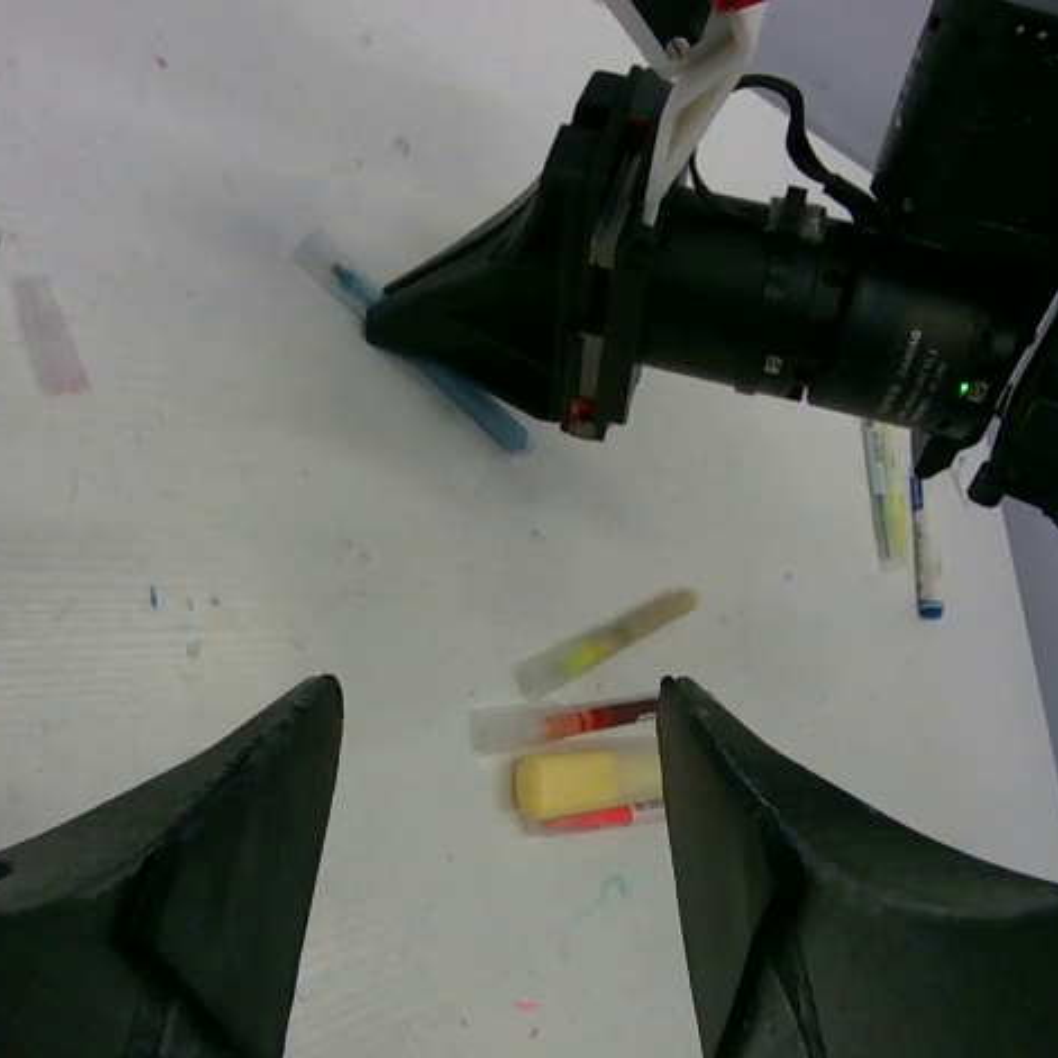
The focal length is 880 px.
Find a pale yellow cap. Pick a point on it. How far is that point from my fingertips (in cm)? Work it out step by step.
Where the fingertips would meet: at (511, 690), depth ≈ 14.8 cm
Pale yellow cap: at (558, 785), depth ≈ 32.6 cm
Forward = object depth − fingertip depth = 32.6 − 14.8 = 17.8 cm
Right of the fingertips ≈ 0.8 cm
Down from the fingertips ≈ 6.4 cm
Straight-line distance = √(forward² + right² + down²) = √(17.8² + 0.8² + 6.4²) = 18.9 cm
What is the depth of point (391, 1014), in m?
0.280
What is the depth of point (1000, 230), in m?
0.230
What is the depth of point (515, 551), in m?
0.359
